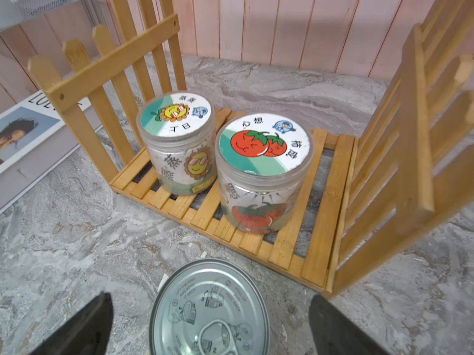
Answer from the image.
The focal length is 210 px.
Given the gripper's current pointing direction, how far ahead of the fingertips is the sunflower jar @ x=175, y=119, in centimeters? approximately 15.8 cm
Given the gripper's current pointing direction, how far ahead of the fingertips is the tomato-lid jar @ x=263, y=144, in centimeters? approximately 11.4 cm
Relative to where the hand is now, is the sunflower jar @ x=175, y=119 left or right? left
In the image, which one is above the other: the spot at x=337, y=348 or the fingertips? the fingertips
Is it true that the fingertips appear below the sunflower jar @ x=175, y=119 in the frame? yes
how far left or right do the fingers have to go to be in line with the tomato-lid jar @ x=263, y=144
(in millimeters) right 44 mm
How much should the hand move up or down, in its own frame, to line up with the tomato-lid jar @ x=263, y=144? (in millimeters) up 37 mm
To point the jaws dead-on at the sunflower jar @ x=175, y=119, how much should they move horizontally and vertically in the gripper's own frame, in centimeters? left 3.7 cm, then up 4.8 cm
